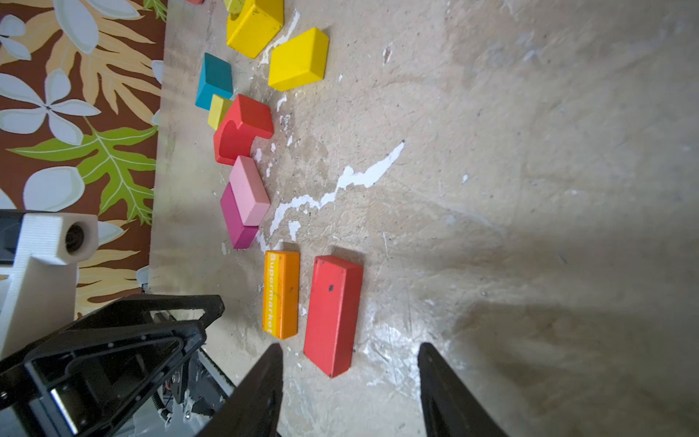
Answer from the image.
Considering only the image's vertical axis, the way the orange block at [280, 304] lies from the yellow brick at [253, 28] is down.
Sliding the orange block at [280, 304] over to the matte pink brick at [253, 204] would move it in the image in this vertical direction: up.
